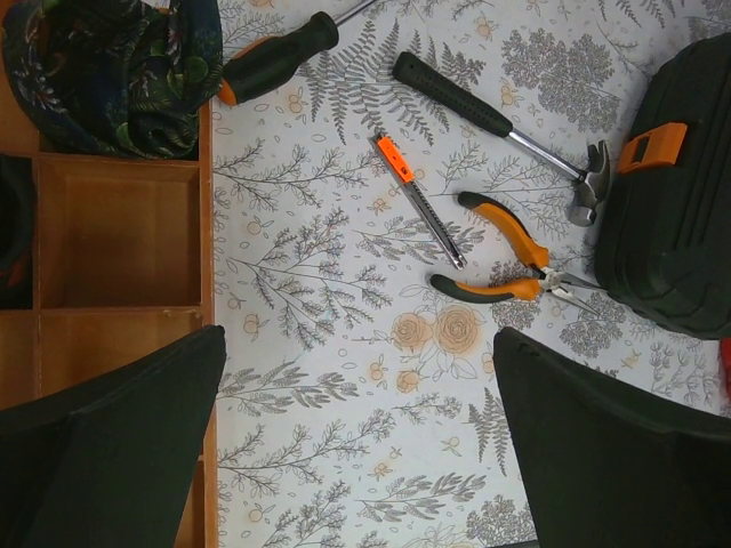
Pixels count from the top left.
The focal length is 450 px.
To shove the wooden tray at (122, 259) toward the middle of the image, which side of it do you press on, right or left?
Left
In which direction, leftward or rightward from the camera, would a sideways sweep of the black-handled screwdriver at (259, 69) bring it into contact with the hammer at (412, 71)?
Rightward
